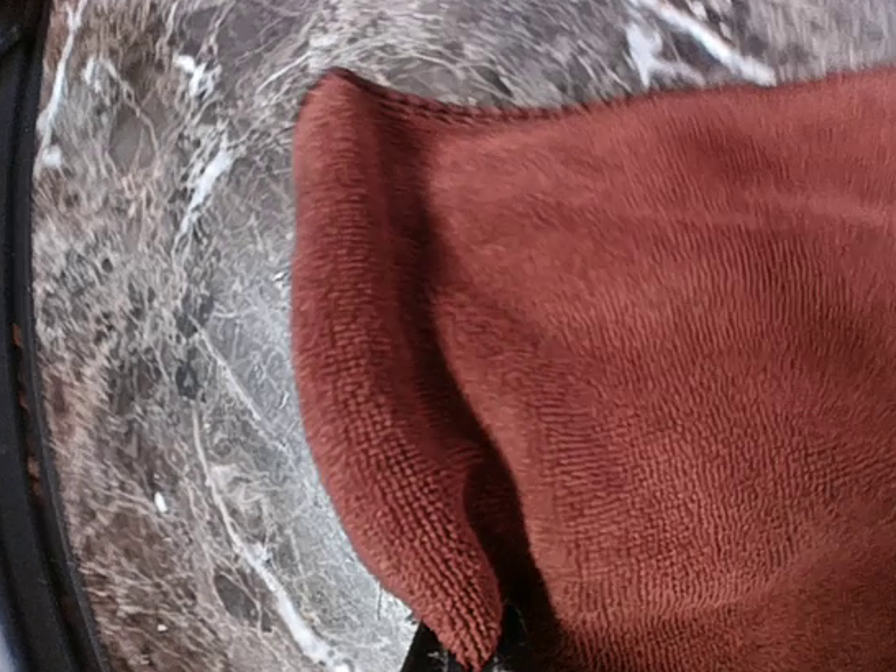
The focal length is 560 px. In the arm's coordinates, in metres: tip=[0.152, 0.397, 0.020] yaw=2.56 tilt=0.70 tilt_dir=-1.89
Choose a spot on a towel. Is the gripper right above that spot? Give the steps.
Towel: at (652, 362)
Where the gripper would land: (469, 625)
Error right in the image ≈ 0.034 m
Error up in the image ≈ 0.049 m
Image right, in the arm's axes = (cos(yaw), sin(yaw)) = (cos(2.56), sin(2.56)) = (-0.836, 0.549)
Image up, in the arm's axes = (-sin(yaw), cos(yaw)) = (-0.549, -0.836)
Move = error right × image right + error up × image up = 0.034 × (-0.836, 0.549) + 0.049 × (-0.549, -0.836) = (-0.055, -0.022) m
Target = tip + move = (0.152, 0.397) + (-0.055, -0.022) = (0.097, 0.375) m
Length of the move = √((-0.055)² + (-0.022)²) = 0.059 m
Lined up (within 0.02 m)? 0.059 ≥ 0.02, so no
